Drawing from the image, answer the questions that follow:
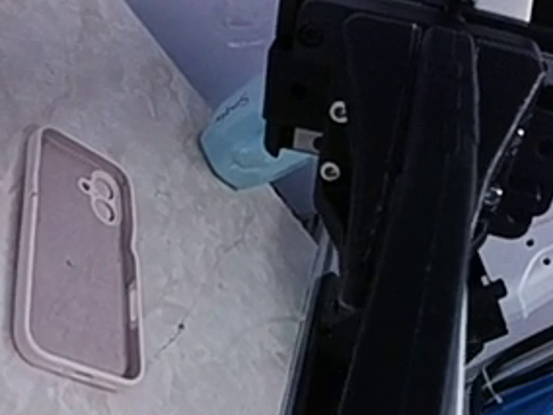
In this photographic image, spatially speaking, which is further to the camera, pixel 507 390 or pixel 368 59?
pixel 507 390

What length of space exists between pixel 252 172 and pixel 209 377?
19.2 centimetres

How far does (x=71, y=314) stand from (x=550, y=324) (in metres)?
0.596

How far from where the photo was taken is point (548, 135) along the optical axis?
0.200 metres

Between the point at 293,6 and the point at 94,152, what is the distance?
245mm

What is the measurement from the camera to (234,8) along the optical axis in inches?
25.50

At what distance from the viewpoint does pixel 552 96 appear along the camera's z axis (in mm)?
199

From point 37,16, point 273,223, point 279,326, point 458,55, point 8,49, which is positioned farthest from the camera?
point 273,223

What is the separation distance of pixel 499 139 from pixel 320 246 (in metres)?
0.498

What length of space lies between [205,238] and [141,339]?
0.144 metres

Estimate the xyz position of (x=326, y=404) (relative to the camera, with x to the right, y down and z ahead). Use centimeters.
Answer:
(3.5, 14.2, 48.1)

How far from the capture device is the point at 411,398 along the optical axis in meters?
0.072

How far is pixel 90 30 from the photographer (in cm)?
50.2

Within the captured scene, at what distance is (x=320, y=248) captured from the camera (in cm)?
65.2

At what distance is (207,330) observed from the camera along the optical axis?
43.6 cm

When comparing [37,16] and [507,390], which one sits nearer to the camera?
[37,16]

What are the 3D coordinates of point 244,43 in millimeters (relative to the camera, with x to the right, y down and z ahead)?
(-32, -160, 662)

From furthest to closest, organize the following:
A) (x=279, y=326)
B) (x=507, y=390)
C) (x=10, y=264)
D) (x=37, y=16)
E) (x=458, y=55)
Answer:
(x=507, y=390)
(x=279, y=326)
(x=37, y=16)
(x=10, y=264)
(x=458, y=55)

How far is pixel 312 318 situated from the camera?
56.4 cm

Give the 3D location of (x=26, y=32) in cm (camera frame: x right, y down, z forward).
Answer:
(-16.9, -11.8, 43.3)

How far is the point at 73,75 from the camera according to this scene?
17.94 inches

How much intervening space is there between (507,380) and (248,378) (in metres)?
0.442

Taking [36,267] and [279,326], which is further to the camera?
[279,326]
